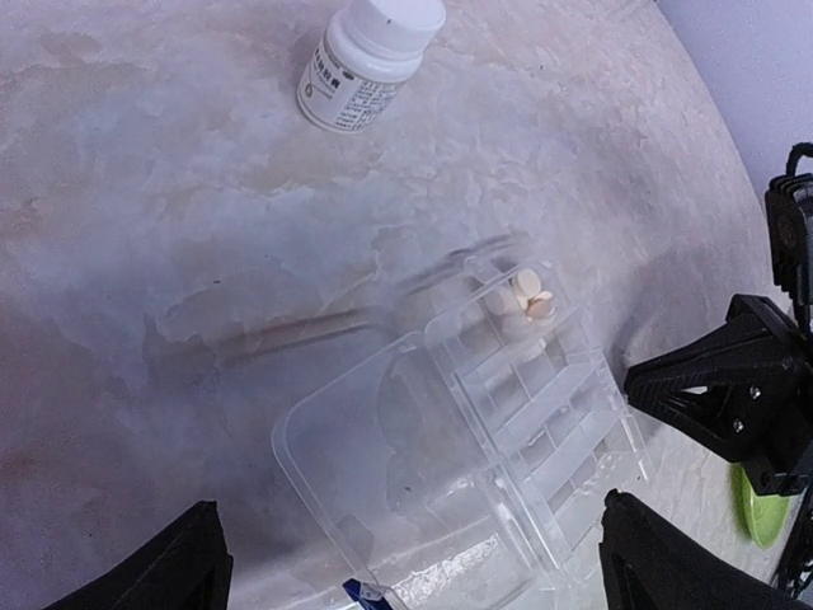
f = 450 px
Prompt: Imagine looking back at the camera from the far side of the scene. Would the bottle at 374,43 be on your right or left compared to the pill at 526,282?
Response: right

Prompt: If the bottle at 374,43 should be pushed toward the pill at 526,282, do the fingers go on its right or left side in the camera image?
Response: left

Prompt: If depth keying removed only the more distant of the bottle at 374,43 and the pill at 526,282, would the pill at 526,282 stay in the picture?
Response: no

